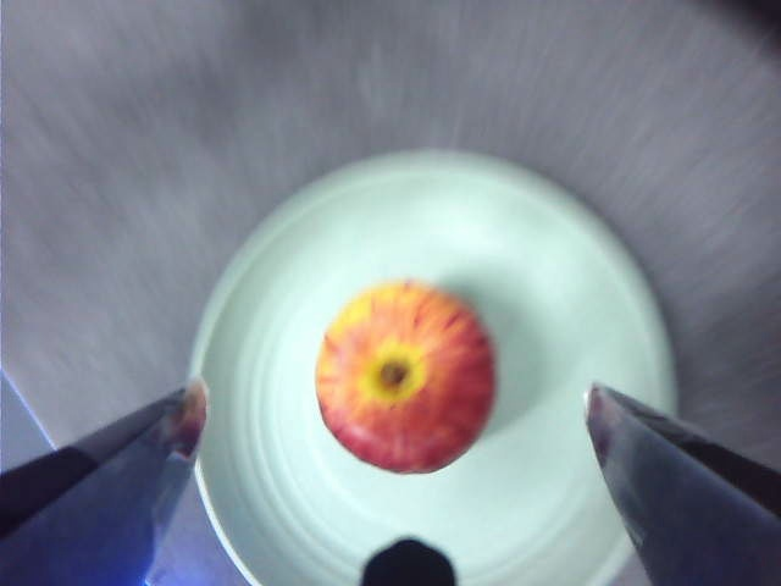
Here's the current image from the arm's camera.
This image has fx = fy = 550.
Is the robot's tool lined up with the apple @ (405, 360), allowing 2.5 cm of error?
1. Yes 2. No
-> 1
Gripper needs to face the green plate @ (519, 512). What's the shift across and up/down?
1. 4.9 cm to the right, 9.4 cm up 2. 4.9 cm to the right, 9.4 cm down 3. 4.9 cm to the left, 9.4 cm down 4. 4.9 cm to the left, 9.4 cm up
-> 2
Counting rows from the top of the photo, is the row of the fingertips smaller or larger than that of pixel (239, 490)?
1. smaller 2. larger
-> 1
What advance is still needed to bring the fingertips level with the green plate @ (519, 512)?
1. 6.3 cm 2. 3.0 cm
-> 1
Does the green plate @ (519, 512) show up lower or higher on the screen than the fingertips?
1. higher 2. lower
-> 2
